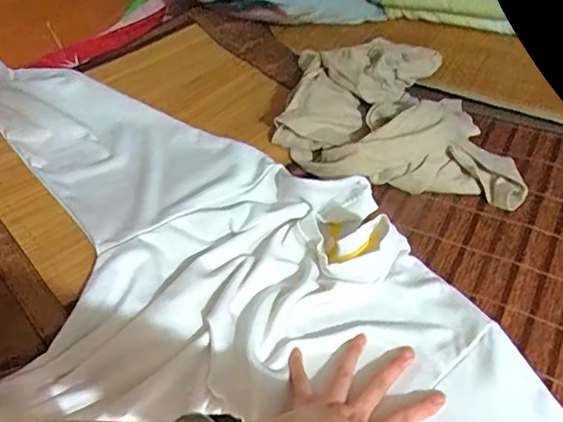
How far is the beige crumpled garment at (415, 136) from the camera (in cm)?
72.1
